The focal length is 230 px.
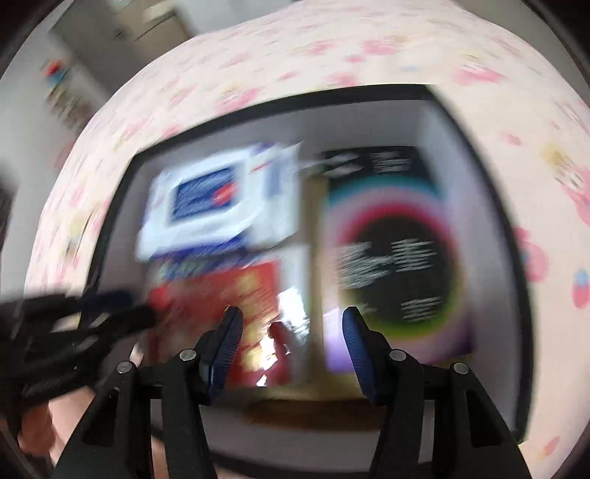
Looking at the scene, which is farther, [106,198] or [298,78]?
[106,198]

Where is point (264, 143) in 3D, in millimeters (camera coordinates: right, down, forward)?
(-31, -123, 236)

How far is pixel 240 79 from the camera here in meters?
0.40

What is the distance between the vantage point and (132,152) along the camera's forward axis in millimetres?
415

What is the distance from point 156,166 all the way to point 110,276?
0.512 ft

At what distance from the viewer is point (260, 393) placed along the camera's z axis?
0.18 m

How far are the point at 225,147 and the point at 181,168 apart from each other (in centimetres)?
6.7

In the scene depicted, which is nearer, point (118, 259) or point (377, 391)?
point (377, 391)

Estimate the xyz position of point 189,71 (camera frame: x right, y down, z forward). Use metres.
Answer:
(-0.341, -0.603, 0.521)

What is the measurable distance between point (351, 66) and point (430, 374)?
0.46 metres

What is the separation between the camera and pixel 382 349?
7.9cm

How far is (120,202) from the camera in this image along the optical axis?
0.21 metres

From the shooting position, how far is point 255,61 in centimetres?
41.8

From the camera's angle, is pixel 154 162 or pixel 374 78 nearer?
pixel 154 162

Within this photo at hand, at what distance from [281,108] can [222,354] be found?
0.24 m

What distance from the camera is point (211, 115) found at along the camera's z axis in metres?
0.37

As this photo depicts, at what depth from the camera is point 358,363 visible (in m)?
0.08

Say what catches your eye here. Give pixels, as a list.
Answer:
- box (510, 238)
